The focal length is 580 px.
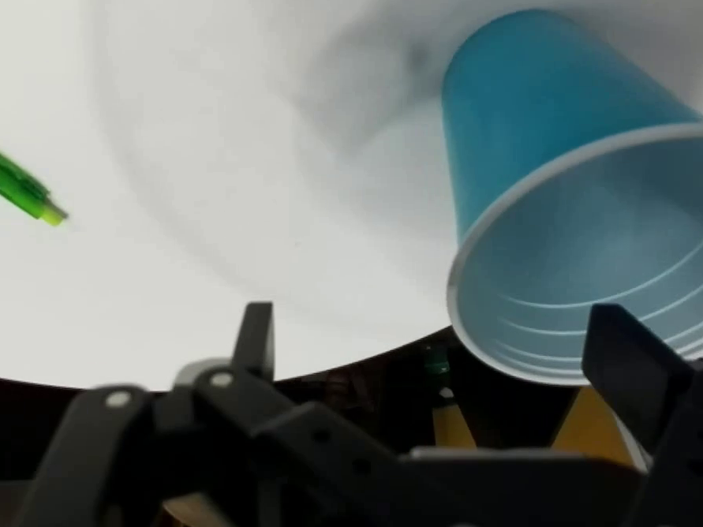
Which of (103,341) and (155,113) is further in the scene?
(103,341)

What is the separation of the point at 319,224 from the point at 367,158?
0.043 meters

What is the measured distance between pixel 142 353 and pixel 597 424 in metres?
1.137

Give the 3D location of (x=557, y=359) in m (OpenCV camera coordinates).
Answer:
(0.065, 0.030, 0.188)

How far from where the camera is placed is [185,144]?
24.8 cm

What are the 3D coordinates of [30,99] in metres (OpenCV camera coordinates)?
(-0.132, -0.067, 0.230)

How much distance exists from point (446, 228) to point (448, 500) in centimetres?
22.0

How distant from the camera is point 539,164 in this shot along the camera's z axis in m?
0.141

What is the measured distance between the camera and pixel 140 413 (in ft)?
0.334

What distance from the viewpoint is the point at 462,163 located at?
182 millimetres

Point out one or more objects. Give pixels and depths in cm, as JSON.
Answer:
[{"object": "cup", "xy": [530, 99], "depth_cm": 16.5}]

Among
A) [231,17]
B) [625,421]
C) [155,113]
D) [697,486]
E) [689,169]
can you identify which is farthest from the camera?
[155,113]

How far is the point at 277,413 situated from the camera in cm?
9.9

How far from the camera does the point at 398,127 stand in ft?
0.813

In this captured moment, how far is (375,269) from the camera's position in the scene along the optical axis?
30.5 cm

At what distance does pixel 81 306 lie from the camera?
1.036ft

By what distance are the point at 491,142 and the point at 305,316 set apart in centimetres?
18.6

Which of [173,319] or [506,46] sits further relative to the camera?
[173,319]
